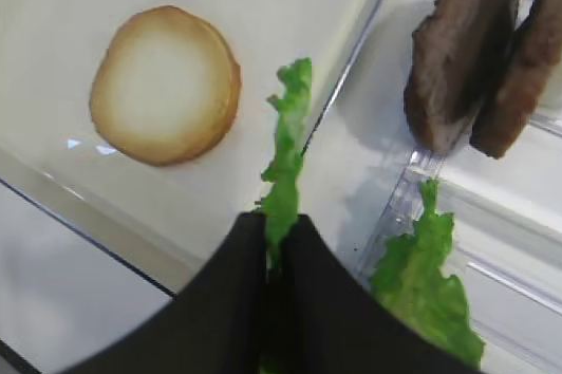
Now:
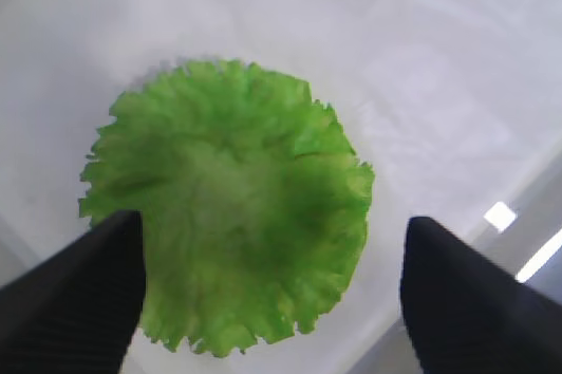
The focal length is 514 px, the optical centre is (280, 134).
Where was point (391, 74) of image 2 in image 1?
out of view
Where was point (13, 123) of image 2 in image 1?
[29, 95]
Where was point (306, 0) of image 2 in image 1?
out of view
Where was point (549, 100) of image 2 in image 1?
out of view
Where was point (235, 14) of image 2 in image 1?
out of view
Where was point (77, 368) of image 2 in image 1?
on the gripper
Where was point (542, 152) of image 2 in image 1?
out of view
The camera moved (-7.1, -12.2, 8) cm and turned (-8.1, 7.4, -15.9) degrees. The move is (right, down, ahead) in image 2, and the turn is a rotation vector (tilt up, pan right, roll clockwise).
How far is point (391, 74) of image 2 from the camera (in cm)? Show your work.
Match in image 1: out of view, so can't triangulate
Depth ≈ 21.9 cm
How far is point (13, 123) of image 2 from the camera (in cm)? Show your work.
Match in image 1: (29, 95)
Lens distortion: small
With the camera's turn undone = (29, 95) rotated by (8.1, -7.4, 15.9) degrees = (-35, -70)
Disparity in y = -70 - 123 = -193 px
Pixels from centre = -70 - 134 = -204 px
Depth = (focal length × move down - pixels from centre × move ahead) / disparity = (514 × (-12.2) - (-204) × 8) / (-193) = (-6270.8 - (-1632)) / (-193) = -4638.8 / (-193) = 24.0 cm
